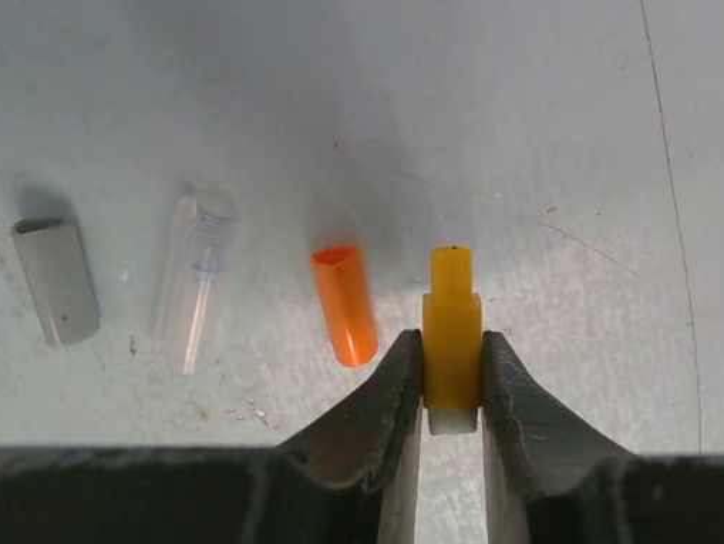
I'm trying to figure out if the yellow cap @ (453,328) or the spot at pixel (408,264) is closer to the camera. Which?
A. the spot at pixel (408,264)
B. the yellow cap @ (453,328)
B
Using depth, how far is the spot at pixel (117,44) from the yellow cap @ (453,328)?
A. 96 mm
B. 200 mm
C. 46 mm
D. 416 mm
A
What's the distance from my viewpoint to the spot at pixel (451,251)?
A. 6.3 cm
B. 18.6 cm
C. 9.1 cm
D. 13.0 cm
D
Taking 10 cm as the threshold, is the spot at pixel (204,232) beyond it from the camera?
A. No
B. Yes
B
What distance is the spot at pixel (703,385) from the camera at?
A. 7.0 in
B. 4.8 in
A
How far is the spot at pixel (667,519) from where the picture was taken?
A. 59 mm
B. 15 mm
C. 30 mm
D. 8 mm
C
